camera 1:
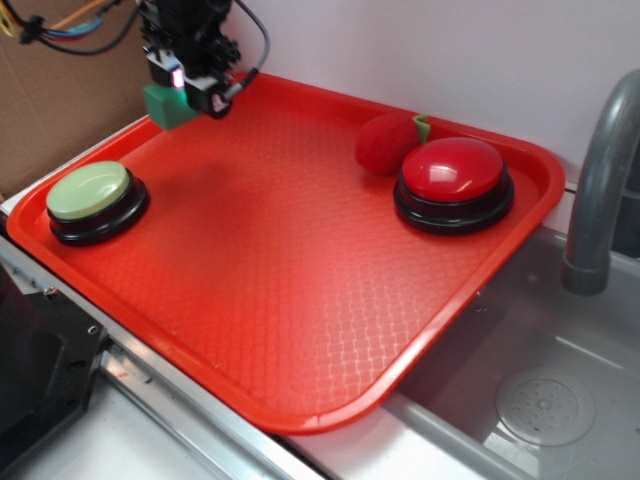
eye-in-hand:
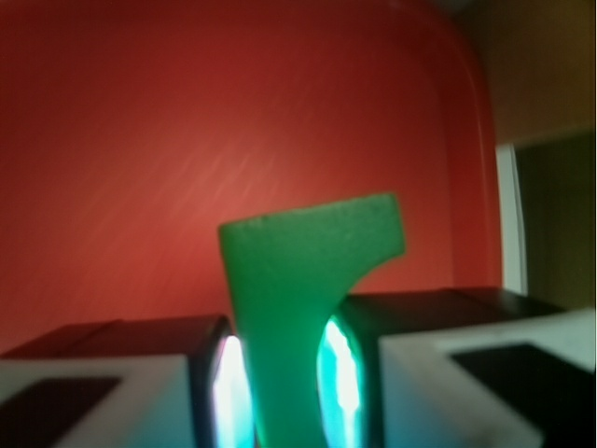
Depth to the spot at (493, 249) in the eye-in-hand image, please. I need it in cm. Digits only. 13.9
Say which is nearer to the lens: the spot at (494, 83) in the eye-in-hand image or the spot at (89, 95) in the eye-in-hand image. spot at (89, 95) in the eye-in-hand image
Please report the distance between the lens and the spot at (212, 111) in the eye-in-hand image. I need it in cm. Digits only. 12.0
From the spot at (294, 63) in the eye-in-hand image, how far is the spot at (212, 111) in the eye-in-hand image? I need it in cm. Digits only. 4.1
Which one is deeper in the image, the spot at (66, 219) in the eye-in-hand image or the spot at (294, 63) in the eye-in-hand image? spot at (294, 63) in the eye-in-hand image
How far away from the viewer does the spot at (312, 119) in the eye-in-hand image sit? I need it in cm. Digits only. 13.1
